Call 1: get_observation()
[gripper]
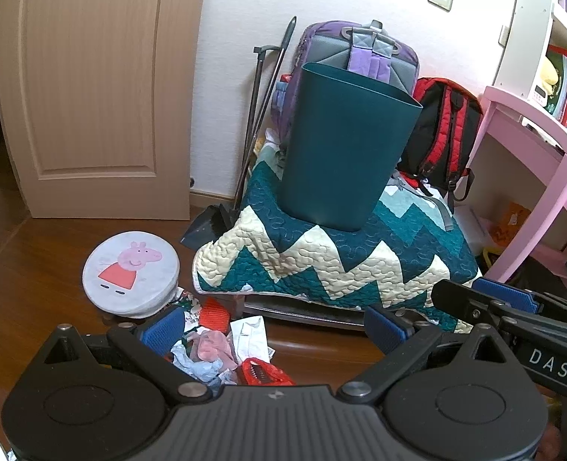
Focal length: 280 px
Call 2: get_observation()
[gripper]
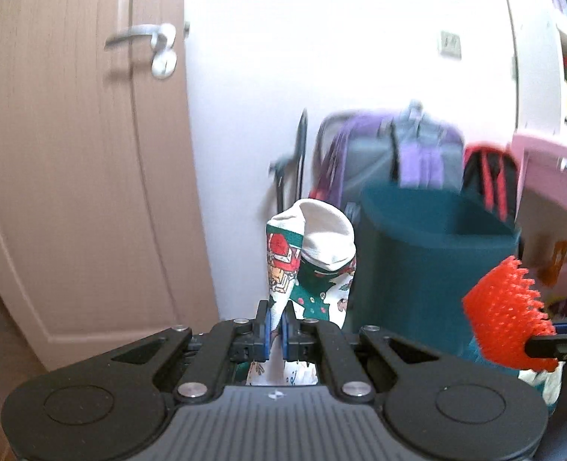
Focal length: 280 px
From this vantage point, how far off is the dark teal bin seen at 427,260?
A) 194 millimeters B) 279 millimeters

B

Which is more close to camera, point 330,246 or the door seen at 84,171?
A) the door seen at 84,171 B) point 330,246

B

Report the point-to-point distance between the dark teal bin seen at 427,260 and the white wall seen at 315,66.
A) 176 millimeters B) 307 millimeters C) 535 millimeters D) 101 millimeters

C

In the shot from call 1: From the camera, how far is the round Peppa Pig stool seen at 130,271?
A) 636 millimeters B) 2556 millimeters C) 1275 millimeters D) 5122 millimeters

A

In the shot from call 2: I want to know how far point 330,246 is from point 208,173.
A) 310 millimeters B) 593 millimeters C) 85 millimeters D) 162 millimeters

B

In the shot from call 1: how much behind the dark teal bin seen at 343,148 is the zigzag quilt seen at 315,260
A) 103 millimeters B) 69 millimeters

A

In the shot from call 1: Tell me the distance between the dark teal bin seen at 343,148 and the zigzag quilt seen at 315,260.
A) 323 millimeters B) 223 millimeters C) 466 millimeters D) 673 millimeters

B

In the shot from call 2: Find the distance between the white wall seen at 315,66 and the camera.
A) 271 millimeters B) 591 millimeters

B

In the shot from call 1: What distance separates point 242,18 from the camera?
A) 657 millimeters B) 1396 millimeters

A

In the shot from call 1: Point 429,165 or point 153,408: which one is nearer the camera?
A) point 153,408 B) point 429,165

A

